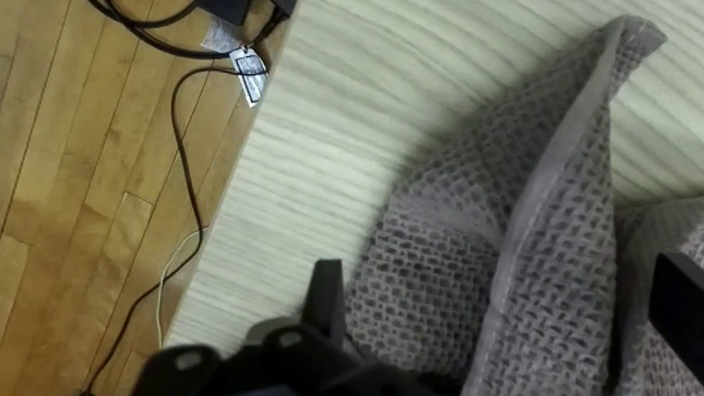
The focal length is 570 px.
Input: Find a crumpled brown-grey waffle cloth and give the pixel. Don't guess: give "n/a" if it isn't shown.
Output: [549, 268]
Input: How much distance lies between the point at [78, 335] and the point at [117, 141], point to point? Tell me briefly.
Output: The point at [78, 335] and the point at [117, 141] are 41 cm apart.
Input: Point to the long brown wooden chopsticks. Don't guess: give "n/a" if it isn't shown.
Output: n/a
